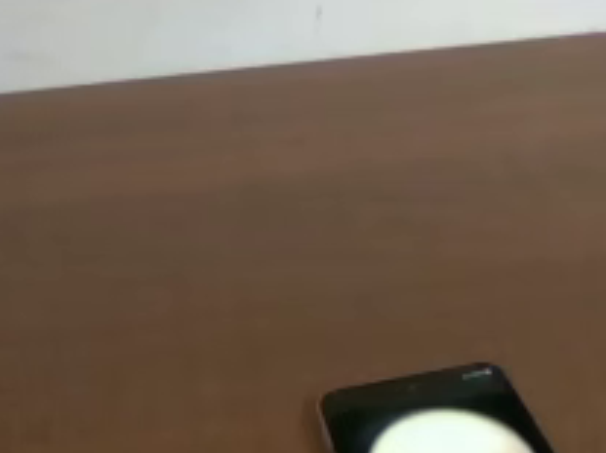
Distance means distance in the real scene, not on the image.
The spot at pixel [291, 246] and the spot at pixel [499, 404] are 13.5 cm apart.
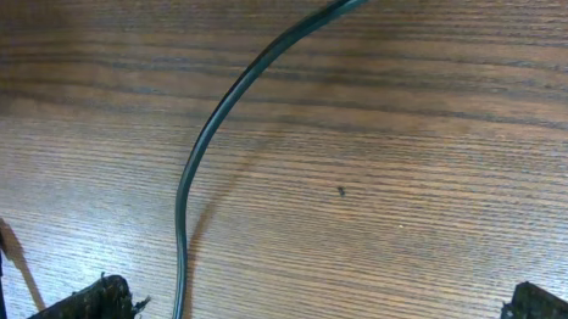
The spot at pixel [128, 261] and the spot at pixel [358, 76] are 15.0 cm apart.
